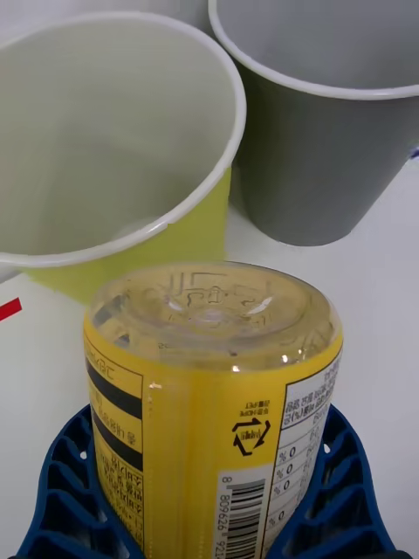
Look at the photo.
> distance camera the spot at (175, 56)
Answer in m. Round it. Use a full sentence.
The spot at (175, 56) lies at roughly 0.25 metres from the camera.
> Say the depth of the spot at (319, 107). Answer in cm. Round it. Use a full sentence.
From where the picture was taken, the spot at (319, 107) is about 21 centimetres away.
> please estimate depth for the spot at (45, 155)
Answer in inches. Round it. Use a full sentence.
The estimated depth of the spot at (45, 155) from the camera is 12 inches.
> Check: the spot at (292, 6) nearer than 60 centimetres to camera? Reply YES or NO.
YES.
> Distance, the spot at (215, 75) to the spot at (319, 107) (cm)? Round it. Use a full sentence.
The straight-line distance between the spot at (215, 75) and the spot at (319, 107) is 7 centimetres.
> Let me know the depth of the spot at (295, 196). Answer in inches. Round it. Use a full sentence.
In camera coordinates, the spot at (295, 196) has a depth of 13 inches.
